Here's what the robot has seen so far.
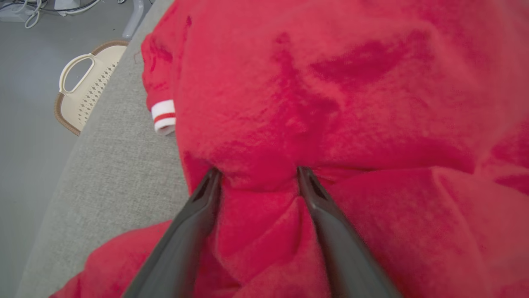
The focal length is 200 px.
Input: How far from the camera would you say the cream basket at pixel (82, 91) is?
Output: Around 19.7 inches
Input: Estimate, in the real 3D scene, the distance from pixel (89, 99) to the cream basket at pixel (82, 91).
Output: Around 0.9 inches
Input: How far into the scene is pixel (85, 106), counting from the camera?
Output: Around 19.9 inches
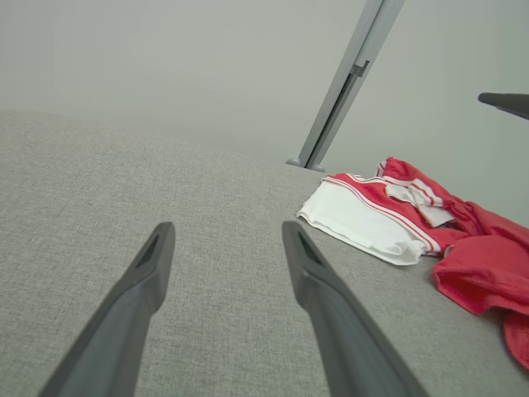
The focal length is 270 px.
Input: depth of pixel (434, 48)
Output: Around 24.2 inches
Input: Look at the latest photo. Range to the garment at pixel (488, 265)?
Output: Around 9.9 inches
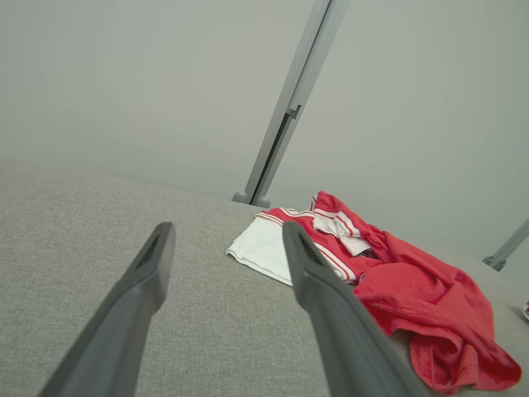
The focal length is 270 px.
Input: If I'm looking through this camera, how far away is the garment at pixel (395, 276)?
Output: Around 11.9 inches
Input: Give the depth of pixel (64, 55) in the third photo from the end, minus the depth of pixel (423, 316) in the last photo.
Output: 20.5 inches
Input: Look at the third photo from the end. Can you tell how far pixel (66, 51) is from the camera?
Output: Around 30.8 inches
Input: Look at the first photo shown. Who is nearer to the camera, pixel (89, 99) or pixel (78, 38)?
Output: Pixel (89, 99)
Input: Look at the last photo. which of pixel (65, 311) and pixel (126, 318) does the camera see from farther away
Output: Pixel (65, 311)
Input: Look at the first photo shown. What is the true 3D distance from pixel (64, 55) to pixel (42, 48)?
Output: Around 6.0 inches
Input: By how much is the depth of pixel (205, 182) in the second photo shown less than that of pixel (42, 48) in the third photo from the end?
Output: 20.3 inches
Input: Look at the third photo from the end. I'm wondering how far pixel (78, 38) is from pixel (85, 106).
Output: Around 21.9 inches
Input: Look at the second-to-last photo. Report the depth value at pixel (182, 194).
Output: Around 10.0 inches
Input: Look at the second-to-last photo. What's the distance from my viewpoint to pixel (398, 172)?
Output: Around 18.4 inches
